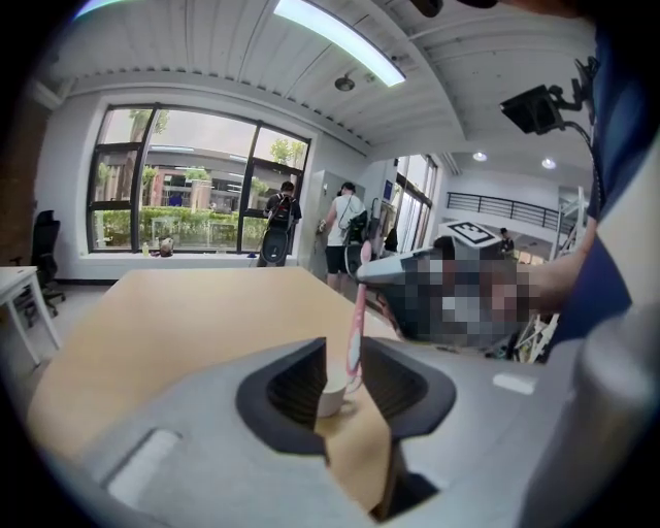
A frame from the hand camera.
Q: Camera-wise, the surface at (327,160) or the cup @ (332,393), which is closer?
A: The cup @ (332,393).
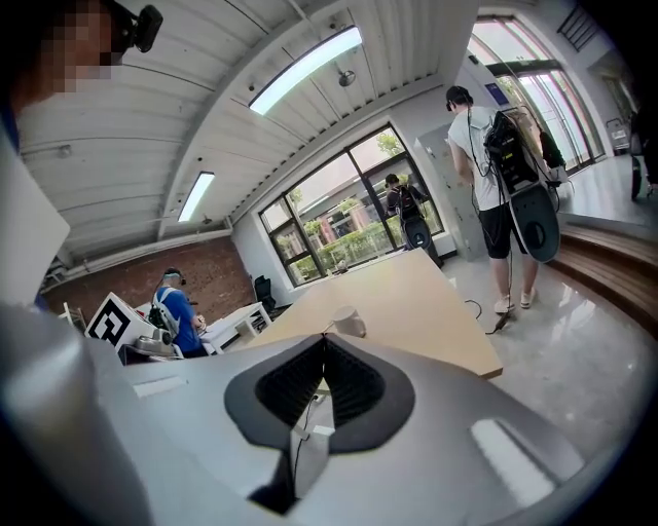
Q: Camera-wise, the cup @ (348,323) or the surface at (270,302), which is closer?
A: The cup @ (348,323).
